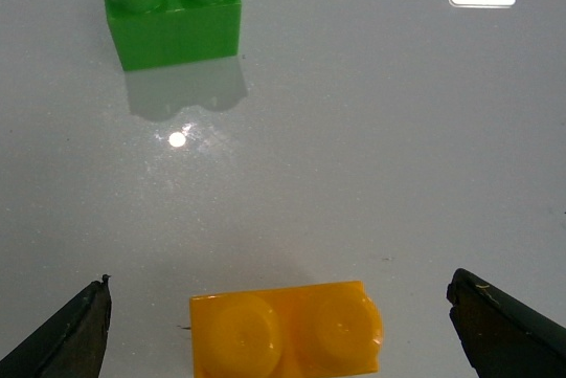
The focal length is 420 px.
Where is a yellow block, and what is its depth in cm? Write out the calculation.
Location: (286, 335)
Endpoints: (193, 345), (382, 324)
Size in pixels = √((382 - 193)² + (345 - 324)²) = 190 px
Actual size ≈ 5.8 cm
Distance from the camera = focal length × actual size / size in pixels = 420 × 5.8 / 190 = 12.8 cm
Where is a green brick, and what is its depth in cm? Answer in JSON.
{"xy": [172, 2], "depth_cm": 19.4}
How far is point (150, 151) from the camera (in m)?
0.210
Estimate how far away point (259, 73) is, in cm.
23.1
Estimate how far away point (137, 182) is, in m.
0.204
